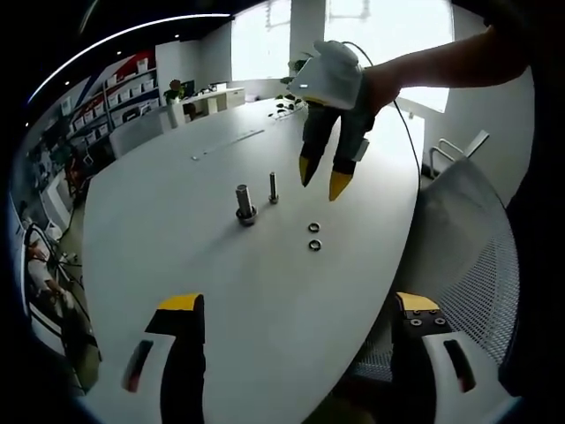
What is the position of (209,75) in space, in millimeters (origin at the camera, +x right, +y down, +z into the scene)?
(-1946, -3282, 3122)

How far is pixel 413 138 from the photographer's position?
75.6 cm

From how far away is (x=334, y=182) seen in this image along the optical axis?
0.245 m

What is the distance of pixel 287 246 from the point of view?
0.915 ft

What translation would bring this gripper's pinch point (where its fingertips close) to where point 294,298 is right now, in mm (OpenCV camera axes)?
(-2, 44, 103)

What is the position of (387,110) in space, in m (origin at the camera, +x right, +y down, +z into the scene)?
(0.834, -0.934, 1.315)

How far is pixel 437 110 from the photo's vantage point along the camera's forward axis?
1.523 m

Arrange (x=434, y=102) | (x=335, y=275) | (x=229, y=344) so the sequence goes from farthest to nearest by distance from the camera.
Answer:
(x=434, y=102), (x=335, y=275), (x=229, y=344)

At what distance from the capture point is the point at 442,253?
9.55 inches

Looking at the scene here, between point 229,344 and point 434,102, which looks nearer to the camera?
point 229,344

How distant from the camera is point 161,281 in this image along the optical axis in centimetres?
21.8

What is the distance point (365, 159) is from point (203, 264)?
0.492 metres

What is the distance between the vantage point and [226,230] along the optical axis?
11.75 inches

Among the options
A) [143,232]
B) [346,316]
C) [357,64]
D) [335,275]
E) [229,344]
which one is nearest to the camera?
[357,64]

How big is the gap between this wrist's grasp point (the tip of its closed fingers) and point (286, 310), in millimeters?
107

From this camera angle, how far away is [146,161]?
0.536 m

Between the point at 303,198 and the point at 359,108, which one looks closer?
the point at 359,108

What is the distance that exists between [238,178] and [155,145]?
625 millimetres

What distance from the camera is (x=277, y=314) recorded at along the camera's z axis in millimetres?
202

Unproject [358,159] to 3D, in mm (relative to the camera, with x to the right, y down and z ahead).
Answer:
(85, -73, 223)

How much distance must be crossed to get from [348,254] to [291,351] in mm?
159

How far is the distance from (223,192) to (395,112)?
5.532 feet

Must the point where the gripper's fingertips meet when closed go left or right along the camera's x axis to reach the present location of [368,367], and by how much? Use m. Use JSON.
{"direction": "right", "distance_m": 0.081}

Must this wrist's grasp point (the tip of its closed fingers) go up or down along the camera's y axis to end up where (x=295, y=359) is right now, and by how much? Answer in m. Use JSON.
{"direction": "down", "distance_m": 0.099}

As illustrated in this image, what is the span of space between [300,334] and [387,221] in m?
0.252

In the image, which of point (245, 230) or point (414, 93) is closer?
point (245, 230)

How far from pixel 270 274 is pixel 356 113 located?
0.765ft
